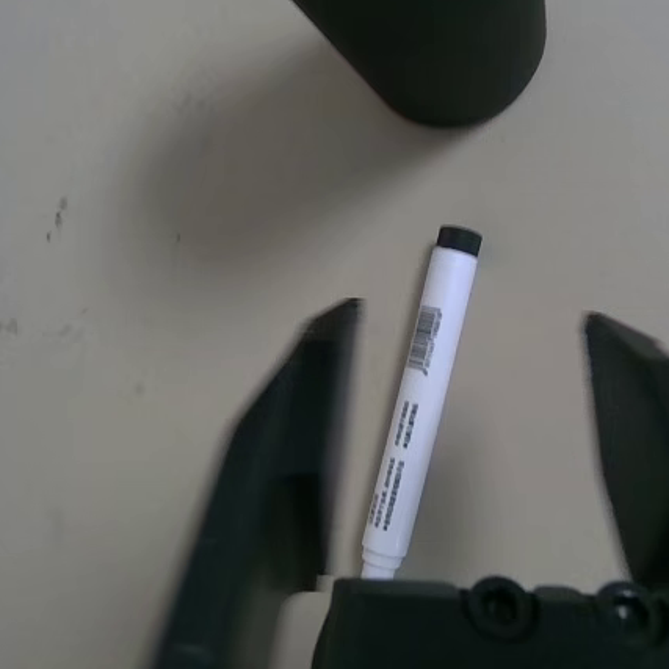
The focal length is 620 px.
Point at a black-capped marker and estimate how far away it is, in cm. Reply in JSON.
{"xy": [419, 419], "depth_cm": 18.1}
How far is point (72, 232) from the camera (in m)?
0.237
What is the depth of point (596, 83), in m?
0.190
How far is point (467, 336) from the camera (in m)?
0.188
